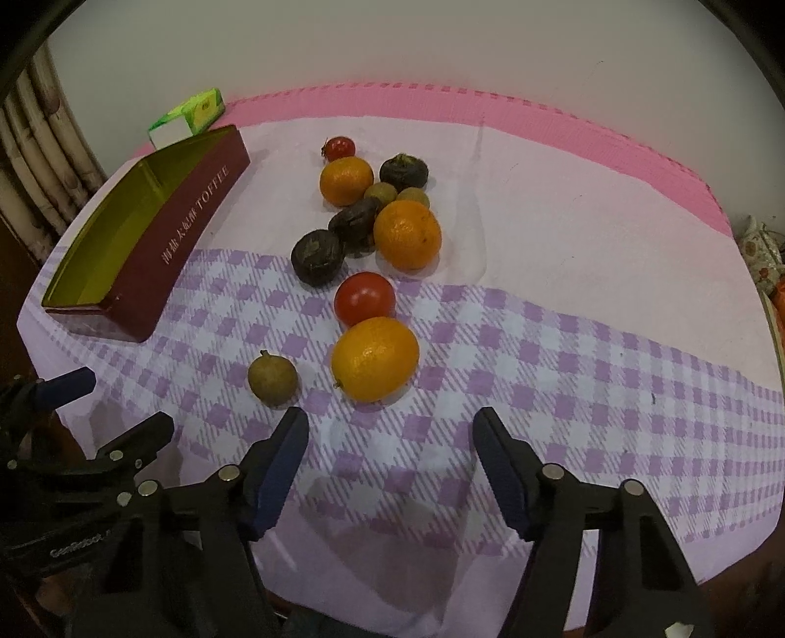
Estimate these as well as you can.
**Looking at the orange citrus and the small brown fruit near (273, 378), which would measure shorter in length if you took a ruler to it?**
the small brown fruit

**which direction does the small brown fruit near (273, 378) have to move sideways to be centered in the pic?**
right

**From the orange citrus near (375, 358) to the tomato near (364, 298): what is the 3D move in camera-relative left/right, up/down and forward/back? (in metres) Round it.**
left by 0.01 metres / up by 0.03 metres / forward by 0.02 metres

